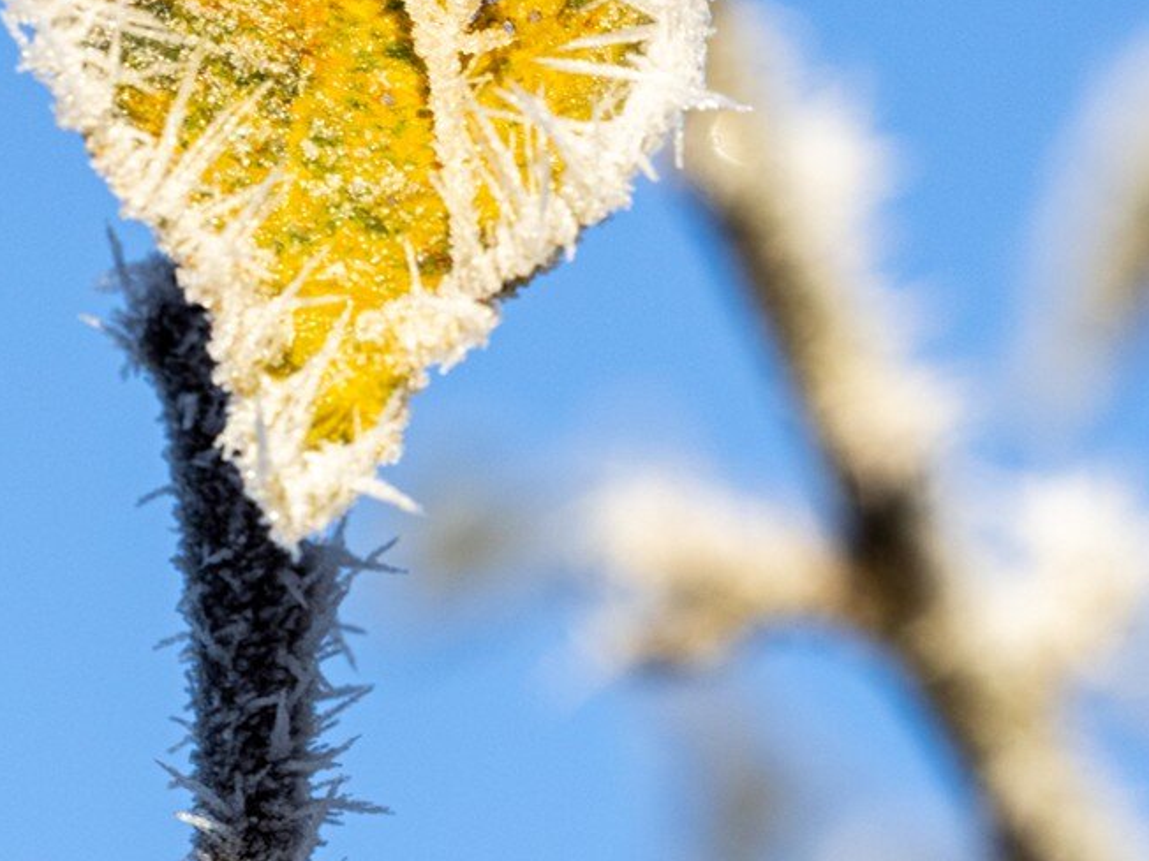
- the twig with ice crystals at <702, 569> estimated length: 14 mm
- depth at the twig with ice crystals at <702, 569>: 142 mm
